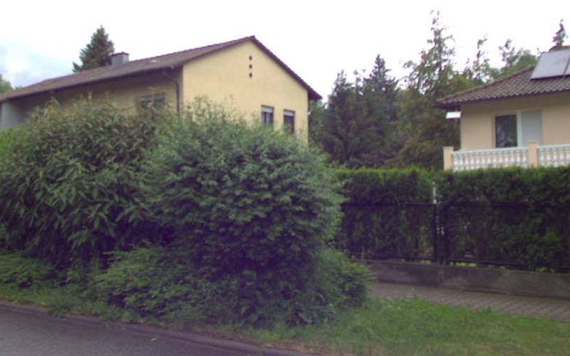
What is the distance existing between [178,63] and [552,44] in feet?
86.2

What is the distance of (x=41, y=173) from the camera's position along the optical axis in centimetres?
1015

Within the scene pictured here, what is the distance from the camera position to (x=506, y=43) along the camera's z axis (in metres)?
65.7

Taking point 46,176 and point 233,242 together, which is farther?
point 46,176

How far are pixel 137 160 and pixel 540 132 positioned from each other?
19.9 metres

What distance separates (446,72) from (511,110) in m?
9.01

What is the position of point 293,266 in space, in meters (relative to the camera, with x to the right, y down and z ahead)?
(0.08, 1.02, 8.31)

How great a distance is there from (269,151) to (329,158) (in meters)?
0.87

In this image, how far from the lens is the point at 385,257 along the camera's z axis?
11827 millimetres

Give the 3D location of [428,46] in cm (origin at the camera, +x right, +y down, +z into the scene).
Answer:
(760, -681, 3808)

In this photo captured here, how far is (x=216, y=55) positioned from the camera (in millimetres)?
33910

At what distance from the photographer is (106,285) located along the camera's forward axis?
9.42m

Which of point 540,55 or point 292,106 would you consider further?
point 540,55

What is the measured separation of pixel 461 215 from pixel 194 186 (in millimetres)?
4984

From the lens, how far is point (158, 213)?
32.6ft

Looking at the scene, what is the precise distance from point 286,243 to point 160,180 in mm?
1906

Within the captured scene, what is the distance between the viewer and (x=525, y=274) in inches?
413

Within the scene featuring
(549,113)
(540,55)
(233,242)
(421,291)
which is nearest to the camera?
(233,242)

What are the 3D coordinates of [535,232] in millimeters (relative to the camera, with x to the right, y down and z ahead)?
(3613, 768, 10523)

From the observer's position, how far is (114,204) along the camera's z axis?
31.2 ft

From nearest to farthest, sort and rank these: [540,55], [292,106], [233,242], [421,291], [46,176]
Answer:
[233,242] < [46,176] < [421,291] < [292,106] < [540,55]

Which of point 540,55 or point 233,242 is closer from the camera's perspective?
point 233,242

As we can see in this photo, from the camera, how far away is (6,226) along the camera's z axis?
43.8 feet
